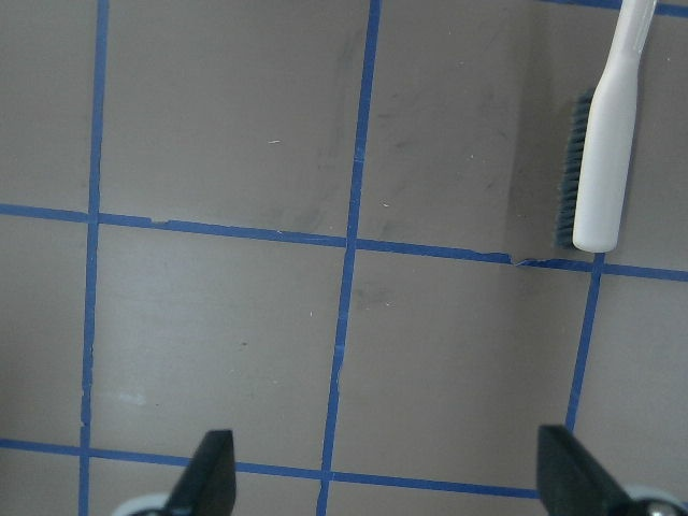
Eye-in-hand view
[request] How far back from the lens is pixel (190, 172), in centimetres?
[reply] about 46.6 cm
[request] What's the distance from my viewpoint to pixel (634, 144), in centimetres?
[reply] about 46.2 cm
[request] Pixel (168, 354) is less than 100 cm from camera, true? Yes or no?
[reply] yes
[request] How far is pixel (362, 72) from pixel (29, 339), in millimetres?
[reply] about 412 mm
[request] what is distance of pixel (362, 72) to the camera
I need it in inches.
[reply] about 17.8 in
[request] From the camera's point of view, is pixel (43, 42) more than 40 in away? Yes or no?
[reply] no
